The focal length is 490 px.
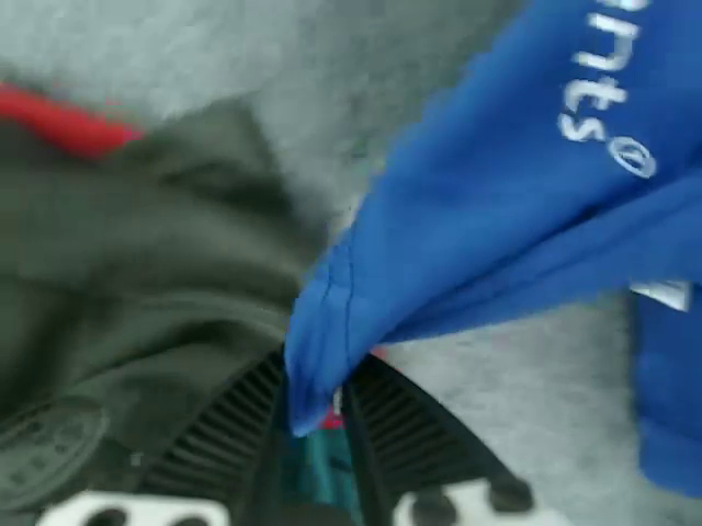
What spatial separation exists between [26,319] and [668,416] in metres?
0.214

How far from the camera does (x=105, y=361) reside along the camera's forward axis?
0.135 meters

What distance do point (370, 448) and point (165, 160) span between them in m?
0.122

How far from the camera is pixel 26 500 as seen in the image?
0.348 feet

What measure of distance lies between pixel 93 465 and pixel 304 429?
0.050 m

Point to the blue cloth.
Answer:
(473,219)

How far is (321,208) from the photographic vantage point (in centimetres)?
18.1

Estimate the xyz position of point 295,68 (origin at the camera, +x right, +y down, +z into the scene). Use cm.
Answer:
(-1.8, -6.6, 16.8)

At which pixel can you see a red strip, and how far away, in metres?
[67,124], 0.169 metres

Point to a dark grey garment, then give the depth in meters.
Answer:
[131, 274], 0.143 meters

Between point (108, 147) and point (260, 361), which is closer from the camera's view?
point (260, 361)

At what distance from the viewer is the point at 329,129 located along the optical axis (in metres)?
0.173

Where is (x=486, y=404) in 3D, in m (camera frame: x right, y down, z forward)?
(0.055, 0.057, 0.201)

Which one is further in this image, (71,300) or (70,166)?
(70,166)

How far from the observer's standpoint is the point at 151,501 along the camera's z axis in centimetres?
7.5

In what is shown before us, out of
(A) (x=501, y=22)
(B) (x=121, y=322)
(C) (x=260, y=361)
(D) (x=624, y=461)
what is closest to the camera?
(C) (x=260, y=361)

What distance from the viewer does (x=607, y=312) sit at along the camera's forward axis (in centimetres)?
18.7

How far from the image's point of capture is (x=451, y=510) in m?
0.074

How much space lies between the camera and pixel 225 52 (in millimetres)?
168

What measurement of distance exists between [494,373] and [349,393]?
10.4cm
